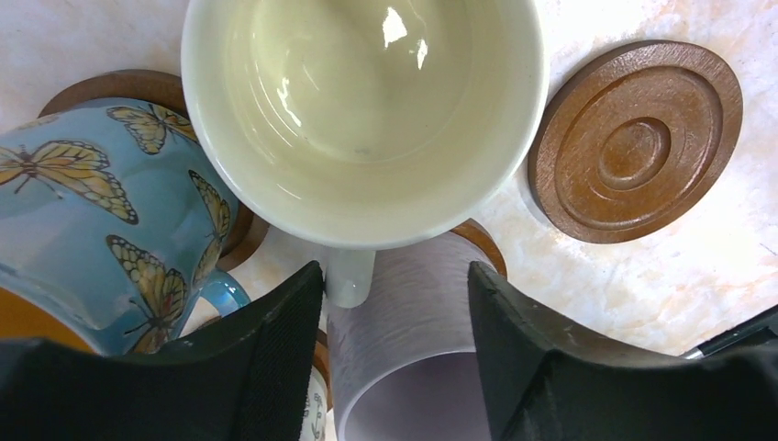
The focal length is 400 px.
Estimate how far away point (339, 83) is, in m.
0.177
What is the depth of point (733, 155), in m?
0.225
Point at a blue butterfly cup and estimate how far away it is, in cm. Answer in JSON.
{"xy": [110, 220], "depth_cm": 10.8}
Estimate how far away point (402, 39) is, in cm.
17.0
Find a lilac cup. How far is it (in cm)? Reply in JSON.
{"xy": [404, 312], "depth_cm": 16.5}
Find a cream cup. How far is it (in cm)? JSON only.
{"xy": [367, 119], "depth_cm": 18.2}
